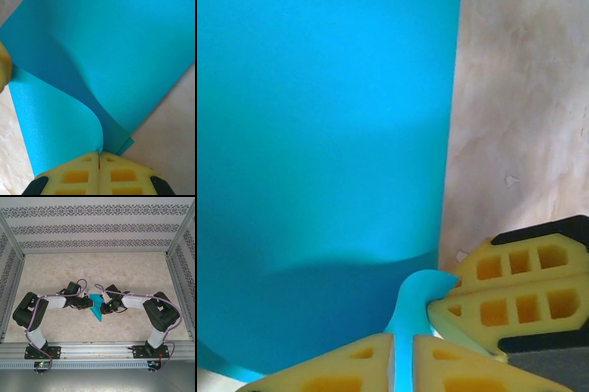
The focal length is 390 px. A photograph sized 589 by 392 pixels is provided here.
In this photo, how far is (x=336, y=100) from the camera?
107mm

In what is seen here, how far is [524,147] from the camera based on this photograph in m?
0.20

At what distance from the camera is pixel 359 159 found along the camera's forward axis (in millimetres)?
117

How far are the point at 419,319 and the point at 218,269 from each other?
7.6 centimetres

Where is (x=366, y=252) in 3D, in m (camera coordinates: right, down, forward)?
(-0.009, 0.018, 0.124)

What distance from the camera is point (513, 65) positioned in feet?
0.59

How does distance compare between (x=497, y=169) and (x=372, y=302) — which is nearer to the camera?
(x=372, y=302)

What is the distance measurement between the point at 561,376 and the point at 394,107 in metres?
0.10

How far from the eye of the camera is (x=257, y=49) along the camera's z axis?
8.7 cm

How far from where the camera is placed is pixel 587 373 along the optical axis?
12.1cm

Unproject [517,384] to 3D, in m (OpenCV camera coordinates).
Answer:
(0.022, 0.033, 0.066)

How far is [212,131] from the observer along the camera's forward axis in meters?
0.08

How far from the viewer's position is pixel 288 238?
101 mm

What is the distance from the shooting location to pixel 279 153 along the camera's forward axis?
9.7 cm

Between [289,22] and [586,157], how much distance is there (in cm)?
26.7

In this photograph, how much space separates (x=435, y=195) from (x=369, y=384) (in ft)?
0.29

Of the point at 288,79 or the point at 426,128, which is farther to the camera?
the point at 426,128

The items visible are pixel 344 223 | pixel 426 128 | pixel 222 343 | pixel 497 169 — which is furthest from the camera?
pixel 497 169

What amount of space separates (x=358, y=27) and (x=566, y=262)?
10.3cm

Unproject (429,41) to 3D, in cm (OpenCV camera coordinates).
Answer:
(1.2, -5.1, 13.0)

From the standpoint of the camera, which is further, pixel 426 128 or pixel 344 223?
pixel 426 128

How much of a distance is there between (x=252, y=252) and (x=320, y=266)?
0.02 m

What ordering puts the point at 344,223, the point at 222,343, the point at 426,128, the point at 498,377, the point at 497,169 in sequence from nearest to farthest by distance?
the point at 498,377 < the point at 222,343 < the point at 344,223 < the point at 426,128 < the point at 497,169
